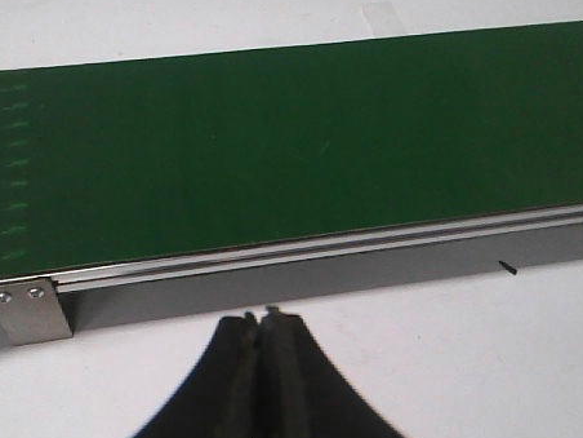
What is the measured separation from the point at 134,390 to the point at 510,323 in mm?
230

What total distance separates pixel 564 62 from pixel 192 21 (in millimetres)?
288

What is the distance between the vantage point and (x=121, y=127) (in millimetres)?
371

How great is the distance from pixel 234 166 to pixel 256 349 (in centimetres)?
26.2

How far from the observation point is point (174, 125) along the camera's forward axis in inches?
14.78

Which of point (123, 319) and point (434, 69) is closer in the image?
point (123, 319)

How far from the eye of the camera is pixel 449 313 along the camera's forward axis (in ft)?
1.314

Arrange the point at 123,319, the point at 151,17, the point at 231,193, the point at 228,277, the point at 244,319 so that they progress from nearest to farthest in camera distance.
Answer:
the point at 244,319 → the point at 231,193 → the point at 123,319 → the point at 228,277 → the point at 151,17

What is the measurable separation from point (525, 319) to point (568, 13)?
1.046ft

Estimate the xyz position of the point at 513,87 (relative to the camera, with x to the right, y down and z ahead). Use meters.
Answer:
(0.144, -0.085, 0.419)

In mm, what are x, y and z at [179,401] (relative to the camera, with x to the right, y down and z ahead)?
(-15, 25, 86)

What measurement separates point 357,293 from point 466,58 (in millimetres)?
174

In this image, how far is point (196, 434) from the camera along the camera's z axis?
0.076 m

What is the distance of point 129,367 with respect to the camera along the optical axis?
36.0 cm

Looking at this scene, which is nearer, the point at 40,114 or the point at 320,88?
the point at 40,114

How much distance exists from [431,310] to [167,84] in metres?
0.217

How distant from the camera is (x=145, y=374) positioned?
359 mm

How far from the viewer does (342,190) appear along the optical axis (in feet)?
1.180

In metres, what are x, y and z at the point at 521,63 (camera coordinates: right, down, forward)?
(0.153, -0.104, 0.433)

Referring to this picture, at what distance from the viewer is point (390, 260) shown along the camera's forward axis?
0.418 m

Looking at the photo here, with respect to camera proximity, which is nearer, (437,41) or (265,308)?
(265,308)

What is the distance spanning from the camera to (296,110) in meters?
0.392

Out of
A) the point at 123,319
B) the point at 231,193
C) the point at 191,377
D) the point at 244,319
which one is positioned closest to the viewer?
the point at 191,377
